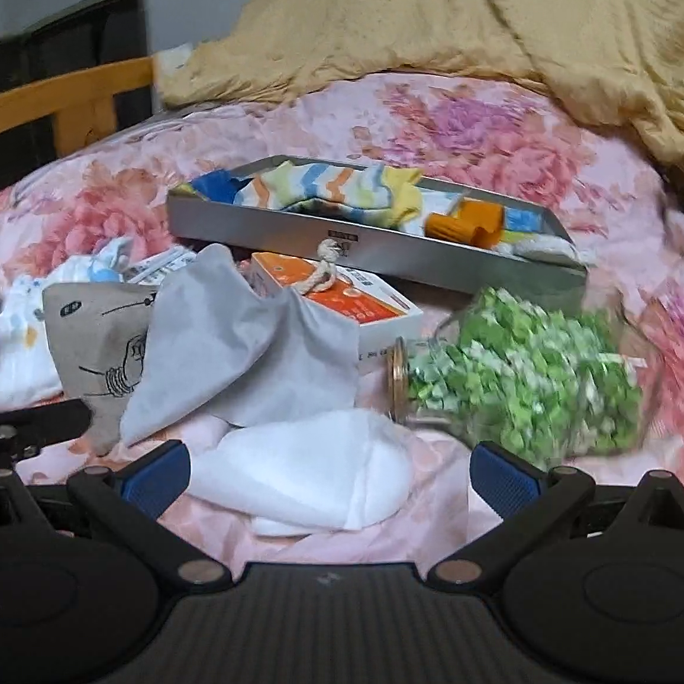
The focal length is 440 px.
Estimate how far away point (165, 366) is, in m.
0.23
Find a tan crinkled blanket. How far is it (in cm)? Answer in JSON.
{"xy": [503, 5], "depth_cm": 59.4}
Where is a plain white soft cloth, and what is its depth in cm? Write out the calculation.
Pixel: (313, 472)
Endpoints: (296, 421), (307, 535)
Apparent size = sqrt((307 - 296)^2 + (535 - 421)^2) = 115 px
Physical size: about 5.7 cm
Depth = focal length * physical size / apparent size = 440 * 5.7 / 115 = 21.8 cm
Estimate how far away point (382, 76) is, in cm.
64.8
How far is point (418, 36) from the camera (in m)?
0.62
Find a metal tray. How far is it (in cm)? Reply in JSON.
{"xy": [384, 250], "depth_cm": 30.6}
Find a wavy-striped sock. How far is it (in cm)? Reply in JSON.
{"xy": [337, 191], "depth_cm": 33.3}
